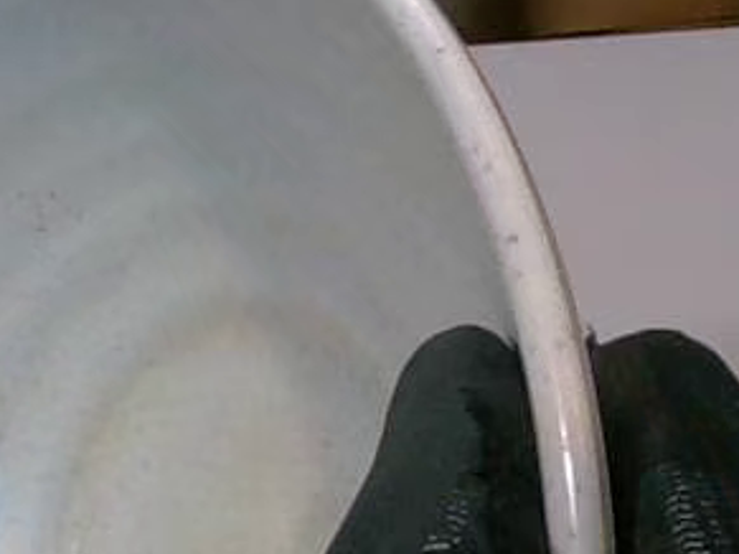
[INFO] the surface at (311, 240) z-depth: 13 centimetres
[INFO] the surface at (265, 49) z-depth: 12 centimetres
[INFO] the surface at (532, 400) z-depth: 7 centimetres
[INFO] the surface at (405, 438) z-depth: 7 centimetres
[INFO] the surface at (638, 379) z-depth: 7 centimetres
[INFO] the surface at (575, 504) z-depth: 7 centimetres
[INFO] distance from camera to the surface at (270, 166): 13 centimetres
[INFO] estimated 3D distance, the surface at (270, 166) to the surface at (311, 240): 1 centimetre
